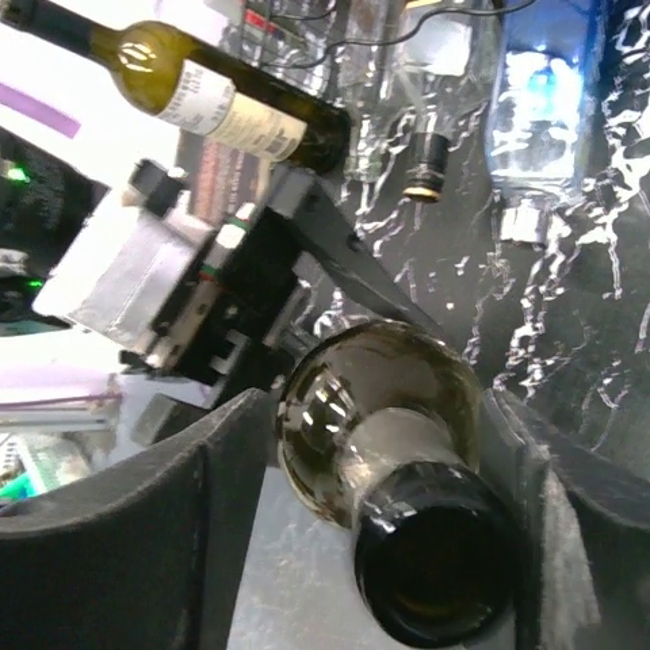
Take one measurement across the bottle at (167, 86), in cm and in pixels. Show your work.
Actual size ≈ 7.0 cm
Edge pixels: (154, 115), (192, 37)
Size in the image = √((192 − 154)² + (115 − 37)²) = 87 px
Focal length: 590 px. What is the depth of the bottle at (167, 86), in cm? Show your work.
Depth = focal length × actual size ÷ size in the image = 590 × 7.0 ÷ 87 = 47.5 cm
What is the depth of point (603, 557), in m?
0.06
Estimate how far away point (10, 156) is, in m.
0.22
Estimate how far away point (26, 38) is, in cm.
66.9
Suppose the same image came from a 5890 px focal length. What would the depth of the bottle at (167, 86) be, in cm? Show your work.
Depth = focal length × actual size ÷ size in the image = 5890 × 7.0 ÷ 87 = 473.9 cm
